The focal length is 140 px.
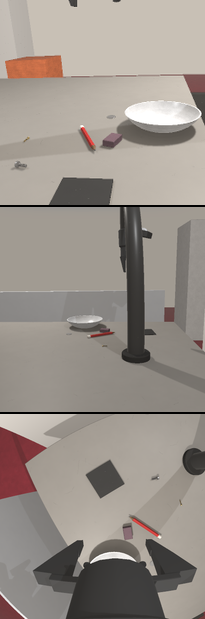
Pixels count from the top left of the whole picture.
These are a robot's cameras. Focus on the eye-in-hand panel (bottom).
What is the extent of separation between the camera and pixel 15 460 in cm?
101.2

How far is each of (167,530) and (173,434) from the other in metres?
0.319

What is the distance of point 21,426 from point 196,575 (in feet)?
3.064

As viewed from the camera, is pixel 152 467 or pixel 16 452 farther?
pixel 16 452

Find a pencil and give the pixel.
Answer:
[145,527]

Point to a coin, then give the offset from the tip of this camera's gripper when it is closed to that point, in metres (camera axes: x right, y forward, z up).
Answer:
[151,563], offset (0.162, 0.302, -0.141)

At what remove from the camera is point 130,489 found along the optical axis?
0.392 meters

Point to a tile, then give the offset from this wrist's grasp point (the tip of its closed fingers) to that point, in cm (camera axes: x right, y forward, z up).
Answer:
(105, 479), offset (-0.6, 23.3, 13.6)

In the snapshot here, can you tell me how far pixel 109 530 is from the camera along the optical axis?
42.8 centimetres

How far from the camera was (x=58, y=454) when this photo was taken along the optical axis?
373 mm

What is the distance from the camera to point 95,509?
412 millimetres

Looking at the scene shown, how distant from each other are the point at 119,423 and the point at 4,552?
662mm

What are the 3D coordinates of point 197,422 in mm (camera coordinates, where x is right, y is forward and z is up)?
(322, 316, 329)

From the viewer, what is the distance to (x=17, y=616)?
1.628 m

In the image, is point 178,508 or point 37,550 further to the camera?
point 37,550

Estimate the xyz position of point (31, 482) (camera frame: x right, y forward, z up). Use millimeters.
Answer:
(-614, 1060, 290)

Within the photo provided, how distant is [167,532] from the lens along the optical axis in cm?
42.2

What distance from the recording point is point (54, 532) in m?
0.996

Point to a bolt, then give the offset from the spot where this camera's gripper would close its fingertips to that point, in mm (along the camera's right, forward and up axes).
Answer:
(156, 478), offset (143, 221, 142)

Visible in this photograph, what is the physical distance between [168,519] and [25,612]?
2.182 ft

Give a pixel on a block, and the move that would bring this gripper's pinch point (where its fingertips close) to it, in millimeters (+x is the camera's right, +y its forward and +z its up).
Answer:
(127, 532), offset (64, 261, -21)
